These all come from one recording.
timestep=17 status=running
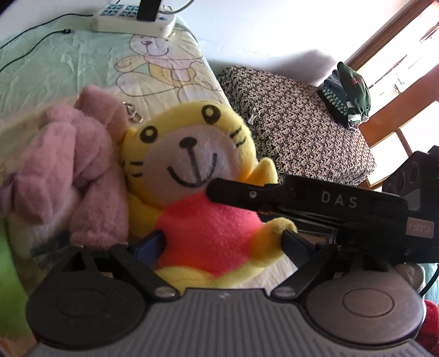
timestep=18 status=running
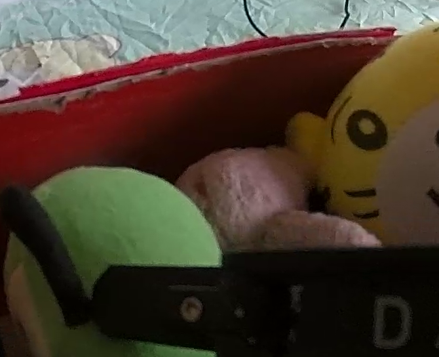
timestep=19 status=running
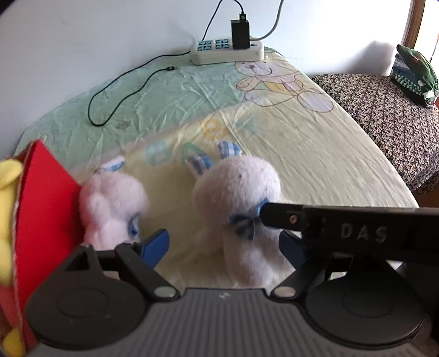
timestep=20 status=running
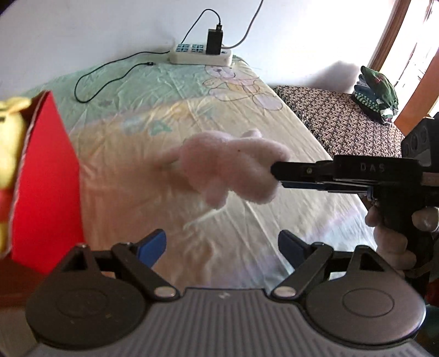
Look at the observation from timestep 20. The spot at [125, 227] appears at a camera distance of 0.213 meters.
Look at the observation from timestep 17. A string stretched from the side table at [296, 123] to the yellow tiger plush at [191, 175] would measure 0.556 meters.
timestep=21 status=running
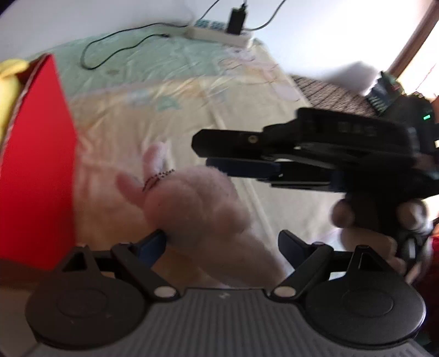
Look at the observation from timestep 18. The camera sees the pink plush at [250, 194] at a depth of 0.189 meters.
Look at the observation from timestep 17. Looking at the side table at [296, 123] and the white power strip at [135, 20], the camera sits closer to the white power strip.
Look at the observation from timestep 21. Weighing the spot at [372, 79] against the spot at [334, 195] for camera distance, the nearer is the spot at [334, 195].
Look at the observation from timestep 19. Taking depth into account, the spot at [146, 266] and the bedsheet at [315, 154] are 0.247 meters apart.
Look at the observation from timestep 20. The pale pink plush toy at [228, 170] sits 0.199 meters from the camera.
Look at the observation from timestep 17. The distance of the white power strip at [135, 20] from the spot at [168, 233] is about 0.362 meters.
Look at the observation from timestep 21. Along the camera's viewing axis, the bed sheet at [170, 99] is 0.289 meters out.
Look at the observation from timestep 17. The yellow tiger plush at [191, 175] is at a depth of 0.138 meters.
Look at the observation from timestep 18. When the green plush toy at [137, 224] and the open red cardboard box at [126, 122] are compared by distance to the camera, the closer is the green plush toy.
